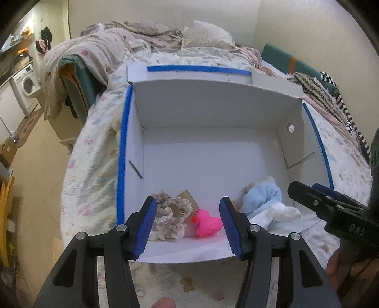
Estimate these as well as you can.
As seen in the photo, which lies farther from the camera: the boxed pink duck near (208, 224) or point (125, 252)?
the boxed pink duck near (208, 224)
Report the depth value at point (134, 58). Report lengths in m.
0.671 metres
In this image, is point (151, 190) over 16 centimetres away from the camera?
yes
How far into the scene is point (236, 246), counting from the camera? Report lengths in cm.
7.1 centimetres
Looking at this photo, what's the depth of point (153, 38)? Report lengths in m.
0.936 metres
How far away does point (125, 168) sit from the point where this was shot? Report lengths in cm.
15.2 centimetres
